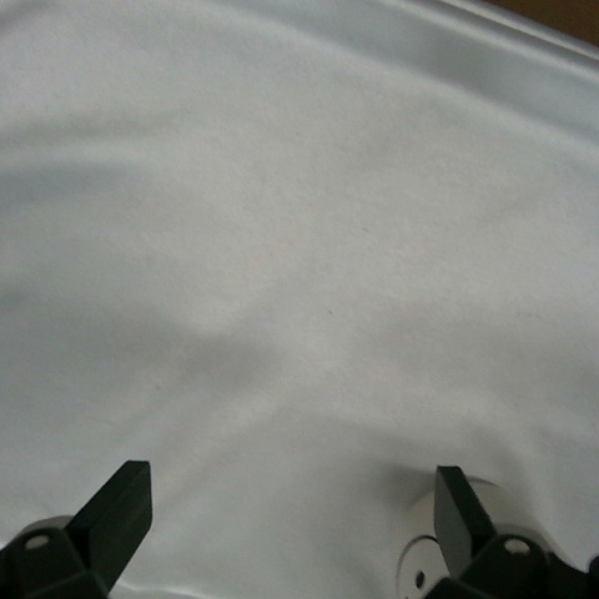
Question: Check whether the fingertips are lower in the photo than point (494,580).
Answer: no

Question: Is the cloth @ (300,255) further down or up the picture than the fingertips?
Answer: up

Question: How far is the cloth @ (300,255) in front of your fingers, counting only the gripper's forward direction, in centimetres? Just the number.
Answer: 10

